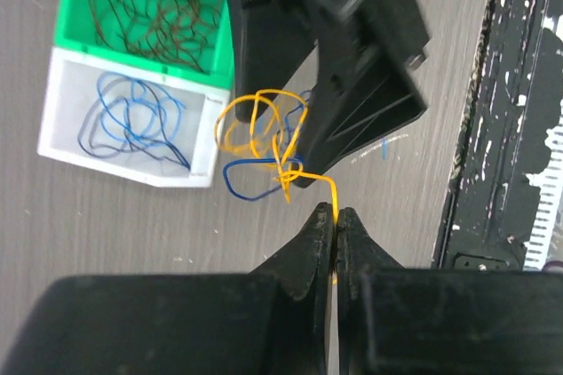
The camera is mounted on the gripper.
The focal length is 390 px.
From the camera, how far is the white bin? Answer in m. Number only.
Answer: 0.423
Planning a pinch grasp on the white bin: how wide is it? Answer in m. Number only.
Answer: 0.120
